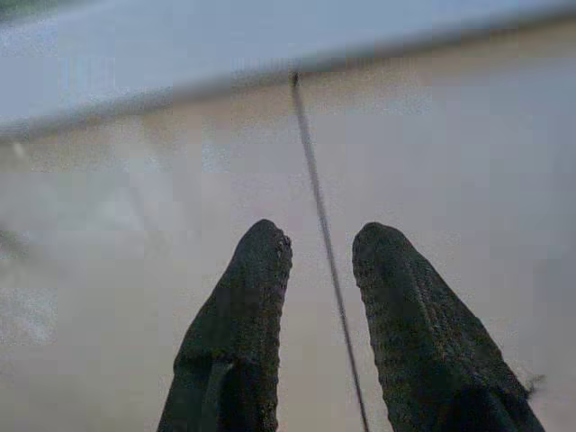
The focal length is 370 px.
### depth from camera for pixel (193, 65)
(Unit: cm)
14.5 centimetres

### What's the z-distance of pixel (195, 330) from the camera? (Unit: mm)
65 millimetres

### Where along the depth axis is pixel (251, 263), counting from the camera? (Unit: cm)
7.8 centimetres

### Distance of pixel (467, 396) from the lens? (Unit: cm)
5.5 centimetres

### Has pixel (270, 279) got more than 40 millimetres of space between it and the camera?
yes

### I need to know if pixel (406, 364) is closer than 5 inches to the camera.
yes

